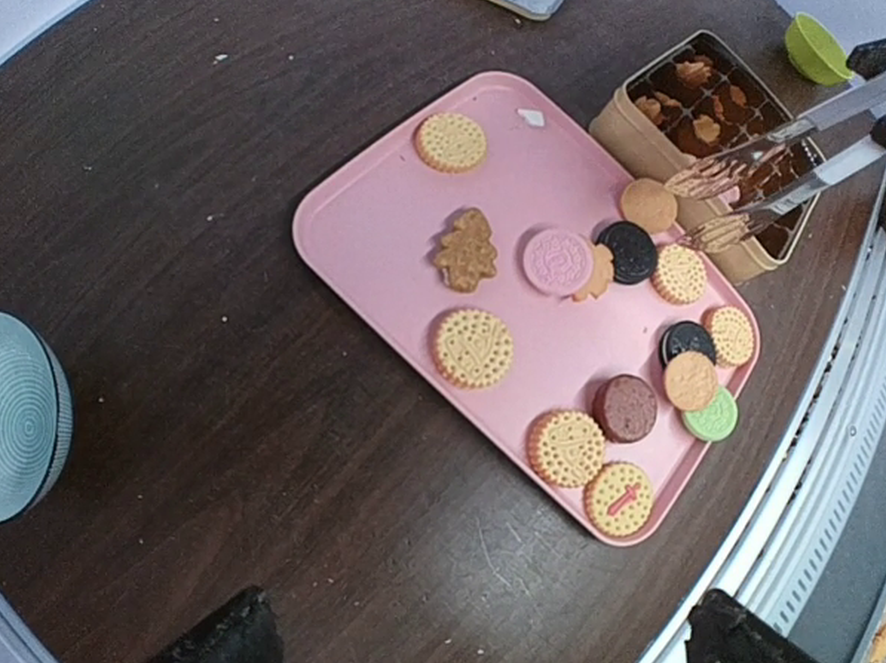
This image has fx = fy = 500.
How much more must the gripper move forward for its fingers to be level with the pink tray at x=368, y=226 in centimetres? No need to be exact. Reply in plain English. Answer: The forward distance from the fingertips along the approach axis to the pink tray is 24 centimeters.
The pink tray, left of the hand or right of it? Reply in plain English. Answer: Aligning the TCP with the pink tray requires a shift to the left.
In the wrist camera, up or down from the end effector centerline, how far is the pink tray in centimetres? No need to be exact. Reply in plain English. Answer: In the end effector frame, the vertical misalignment between the approach axis and the pink tray is 4 centimeters up.
